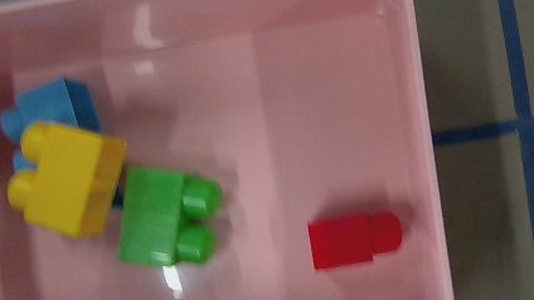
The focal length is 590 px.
If a printed copy of the photo were rotated by 180 degrees once, where would the blue block at pixel column 63, row 100 be, right or left? Answer: right
Which way in the image should the red block at pixel column 343, row 241 be dragged so it ends up nearer the blue block at pixel column 63, row 100, left or right? Answer: left
If a wiper moved leftward across the whole photo, which would it pass later, the red block at pixel column 343, row 241 or the green block at pixel column 164, row 201? Answer: the green block
Going from the top of the image toward the bottom, which do you get to later: the blue block at pixel column 63, row 100 or the red block at pixel column 343, row 241? Answer: the red block
From the camera's view, the green block at pixel column 164, row 201 is not on which side of the yellow block at pixel column 63, row 197: right or left? Answer: left
